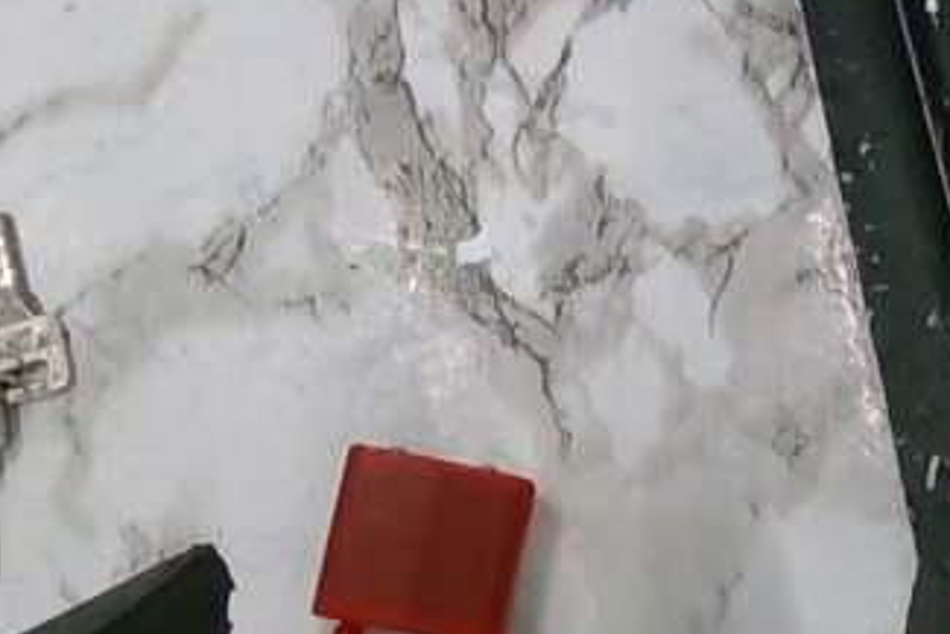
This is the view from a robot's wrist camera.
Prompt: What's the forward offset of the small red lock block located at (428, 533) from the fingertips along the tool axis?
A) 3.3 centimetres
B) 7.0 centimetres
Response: A) 3.3 centimetres

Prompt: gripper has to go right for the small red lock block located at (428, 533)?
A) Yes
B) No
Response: B) No

